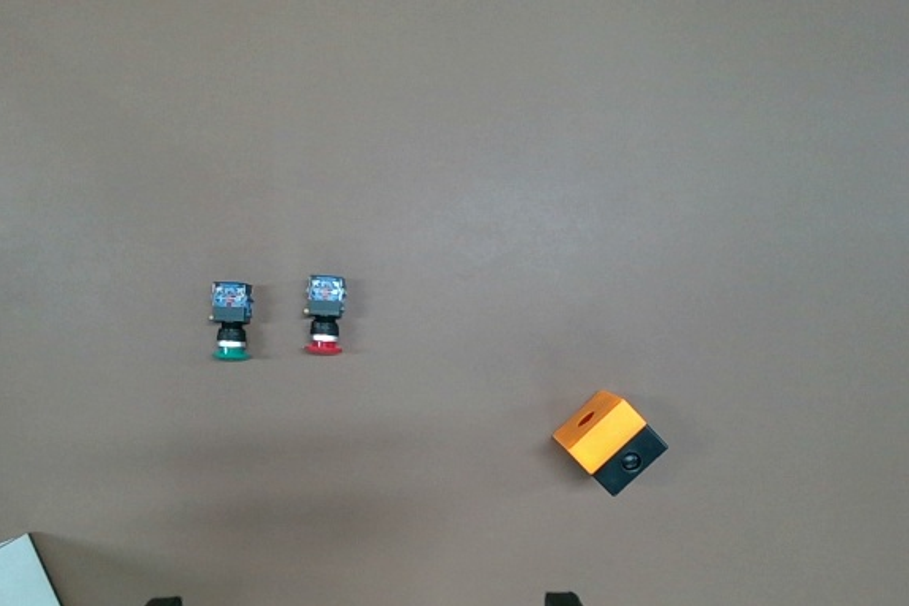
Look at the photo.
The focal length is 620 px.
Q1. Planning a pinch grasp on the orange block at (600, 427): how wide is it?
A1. Maybe 7.2 cm.

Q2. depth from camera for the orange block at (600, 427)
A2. 58.0 cm from the camera.

